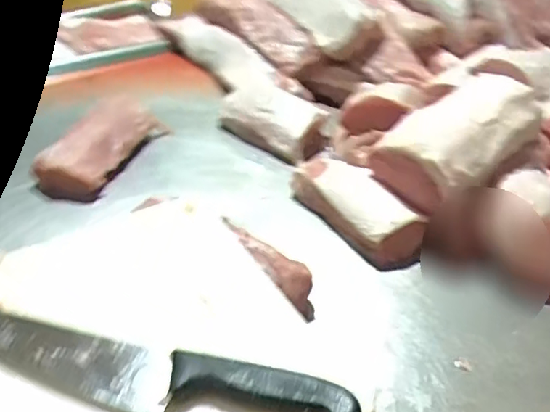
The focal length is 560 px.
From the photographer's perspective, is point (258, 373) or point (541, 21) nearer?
point (258, 373)

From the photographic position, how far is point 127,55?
4.430ft

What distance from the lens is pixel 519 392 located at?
58.1 centimetres

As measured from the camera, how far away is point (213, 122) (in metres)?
1.003

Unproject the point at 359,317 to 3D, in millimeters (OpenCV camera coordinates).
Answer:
(99, 130, 657)

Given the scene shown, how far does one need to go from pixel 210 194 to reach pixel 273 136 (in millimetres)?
158

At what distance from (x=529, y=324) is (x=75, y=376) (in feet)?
1.624

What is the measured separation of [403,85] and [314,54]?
7.37 inches

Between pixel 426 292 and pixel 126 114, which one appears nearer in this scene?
pixel 426 292

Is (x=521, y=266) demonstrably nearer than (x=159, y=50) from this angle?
Yes

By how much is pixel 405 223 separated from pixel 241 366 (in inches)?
14.90

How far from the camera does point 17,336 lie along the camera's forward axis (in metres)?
0.432

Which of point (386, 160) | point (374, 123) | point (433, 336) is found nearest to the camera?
point (433, 336)

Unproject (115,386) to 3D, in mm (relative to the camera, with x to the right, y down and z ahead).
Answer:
(-113, 128, 397)

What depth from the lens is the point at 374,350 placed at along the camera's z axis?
0.620 metres

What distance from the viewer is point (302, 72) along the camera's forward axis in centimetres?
112.3

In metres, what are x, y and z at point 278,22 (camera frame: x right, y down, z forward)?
(0.008, -0.375, 1.152)

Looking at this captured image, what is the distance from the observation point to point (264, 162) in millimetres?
904

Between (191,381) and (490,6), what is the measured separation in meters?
1.029

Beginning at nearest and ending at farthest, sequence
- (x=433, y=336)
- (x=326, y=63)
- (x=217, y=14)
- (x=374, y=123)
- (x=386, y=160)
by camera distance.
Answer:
(x=433, y=336) → (x=386, y=160) → (x=374, y=123) → (x=326, y=63) → (x=217, y=14)

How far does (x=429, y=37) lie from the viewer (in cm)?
110.9

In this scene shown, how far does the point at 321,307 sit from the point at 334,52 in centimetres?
64.5

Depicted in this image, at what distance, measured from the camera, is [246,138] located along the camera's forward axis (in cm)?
97.4
